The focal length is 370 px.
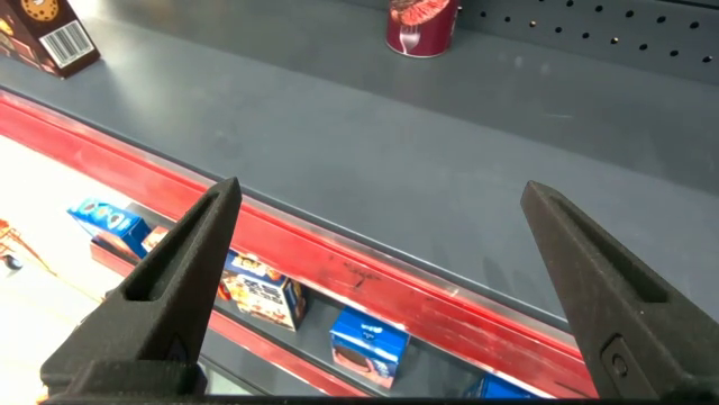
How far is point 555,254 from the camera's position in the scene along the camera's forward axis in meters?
0.107

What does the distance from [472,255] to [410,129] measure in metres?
0.119

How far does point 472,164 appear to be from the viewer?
27.6cm

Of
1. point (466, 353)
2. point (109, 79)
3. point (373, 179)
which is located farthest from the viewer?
point (109, 79)

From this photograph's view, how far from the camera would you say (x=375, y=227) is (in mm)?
242

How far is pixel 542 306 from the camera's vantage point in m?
0.208

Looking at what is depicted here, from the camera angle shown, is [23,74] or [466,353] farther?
[23,74]

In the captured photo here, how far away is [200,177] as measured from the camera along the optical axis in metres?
0.262

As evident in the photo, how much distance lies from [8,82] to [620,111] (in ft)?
1.797

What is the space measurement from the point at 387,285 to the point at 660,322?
154 mm

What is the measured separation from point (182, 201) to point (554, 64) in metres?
0.355

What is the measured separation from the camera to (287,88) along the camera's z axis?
0.330m

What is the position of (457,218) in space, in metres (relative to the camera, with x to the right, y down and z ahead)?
(0.065, 0.010, 0.247)

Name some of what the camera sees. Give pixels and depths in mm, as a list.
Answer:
- chips can (421, 26): 345 mm

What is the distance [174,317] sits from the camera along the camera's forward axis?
2.95 inches

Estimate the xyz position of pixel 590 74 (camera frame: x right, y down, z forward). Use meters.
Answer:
(0.216, -0.121, 0.346)

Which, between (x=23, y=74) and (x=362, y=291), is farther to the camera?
(x=23, y=74)

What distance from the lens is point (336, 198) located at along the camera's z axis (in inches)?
10.09
